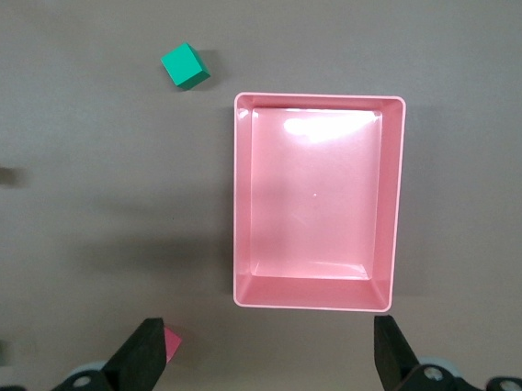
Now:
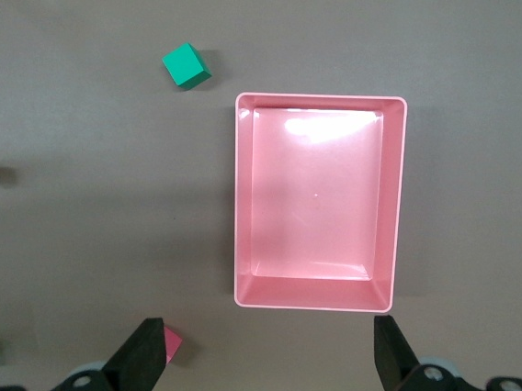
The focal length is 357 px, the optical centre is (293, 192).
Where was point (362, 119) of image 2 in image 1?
[361, 119]
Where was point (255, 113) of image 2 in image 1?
[254, 113]
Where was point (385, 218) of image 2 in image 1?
[384, 218]
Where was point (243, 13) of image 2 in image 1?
[241, 13]
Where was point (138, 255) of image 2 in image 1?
[137, 255]
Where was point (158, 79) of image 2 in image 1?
[157, 79]
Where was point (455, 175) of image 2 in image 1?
[454, 175]
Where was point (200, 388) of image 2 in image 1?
[200, 388]
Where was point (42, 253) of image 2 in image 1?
[42, 254]
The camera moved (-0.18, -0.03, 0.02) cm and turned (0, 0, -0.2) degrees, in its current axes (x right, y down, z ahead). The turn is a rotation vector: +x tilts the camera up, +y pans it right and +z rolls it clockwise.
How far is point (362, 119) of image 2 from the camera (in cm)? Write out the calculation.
In image 1: (361, 119)
Lens distortion: small
Corrected for the turn = (361, 119) rotated by (0, 0, 0.2) degrees = (361, 119)
Parallax in x = 361 - 362 = -1 px, too small to triangulate
Depth by eye ~ 59.4 cm
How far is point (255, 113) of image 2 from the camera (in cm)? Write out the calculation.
In image 1: (254, 113)
Lens distortion: small
Corrected for the turn = (254, 113) rotated by (0, 0, 0.2) degrees = (254, 113)
Parallax in x = 254 - 255 = -1 px, too small to triangulate
Depth by eye ~ 59.9 cm
